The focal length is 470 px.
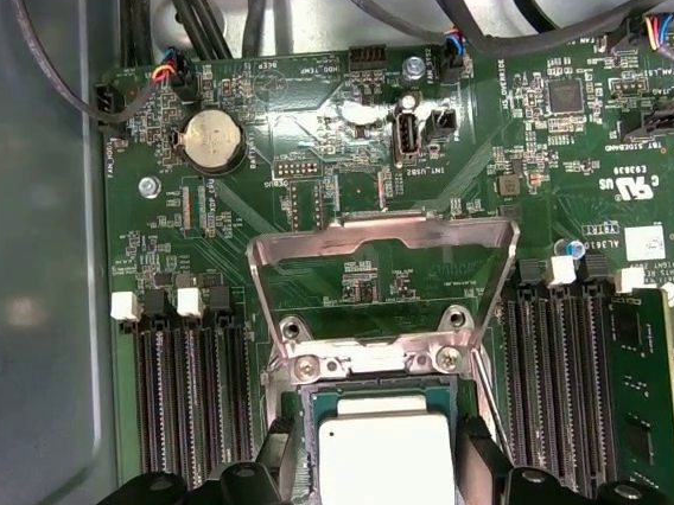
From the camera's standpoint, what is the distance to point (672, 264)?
0.523ft

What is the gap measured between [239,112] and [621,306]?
0.140 meters

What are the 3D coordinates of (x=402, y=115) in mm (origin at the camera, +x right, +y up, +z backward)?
(21, 44, -152)

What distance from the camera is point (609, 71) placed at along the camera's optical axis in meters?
0.164

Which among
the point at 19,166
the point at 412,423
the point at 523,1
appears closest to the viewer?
the point at 19,166

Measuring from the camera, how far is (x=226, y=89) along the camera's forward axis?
0.541 feet

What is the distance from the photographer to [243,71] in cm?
16.5

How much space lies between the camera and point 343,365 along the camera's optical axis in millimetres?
152

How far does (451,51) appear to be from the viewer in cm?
14.8

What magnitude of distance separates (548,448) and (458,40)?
0.134m

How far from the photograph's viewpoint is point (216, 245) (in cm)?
16.1

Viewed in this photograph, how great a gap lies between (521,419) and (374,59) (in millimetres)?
131

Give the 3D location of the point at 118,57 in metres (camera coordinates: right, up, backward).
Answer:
(-0.083, 0.074, -0.177)

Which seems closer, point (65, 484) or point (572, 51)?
point (65, 484)

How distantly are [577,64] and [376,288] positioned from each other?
10.5 cm

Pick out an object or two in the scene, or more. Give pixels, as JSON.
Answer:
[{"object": "thin silver cpu cover", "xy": [453, 232]}]

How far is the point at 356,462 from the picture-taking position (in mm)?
147

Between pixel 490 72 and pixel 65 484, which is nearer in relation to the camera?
pixel 65 484
